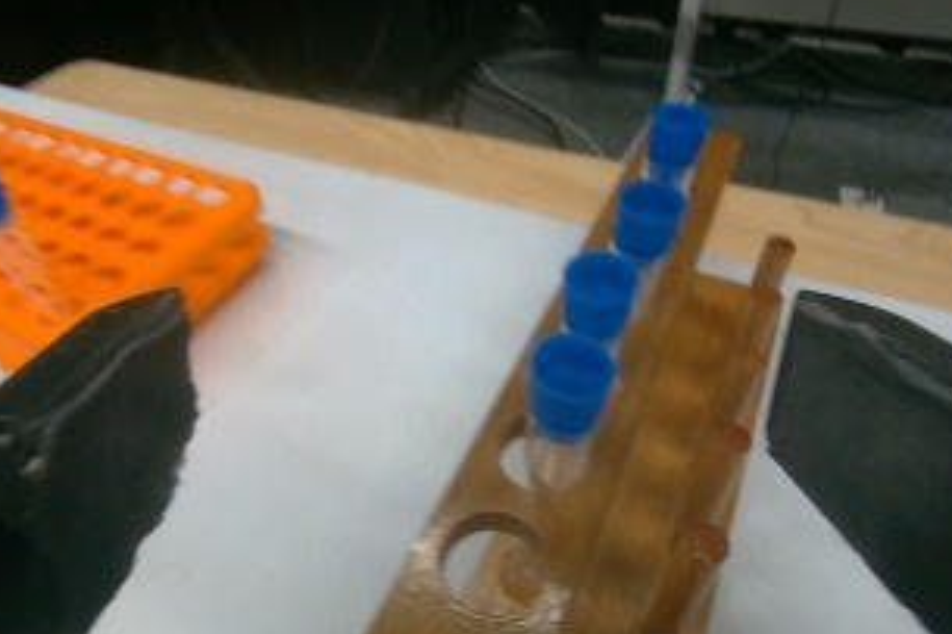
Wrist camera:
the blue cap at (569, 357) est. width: 0.014 meters
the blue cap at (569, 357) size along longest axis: 0.021 meters
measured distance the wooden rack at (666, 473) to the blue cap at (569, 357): 0.123 meters
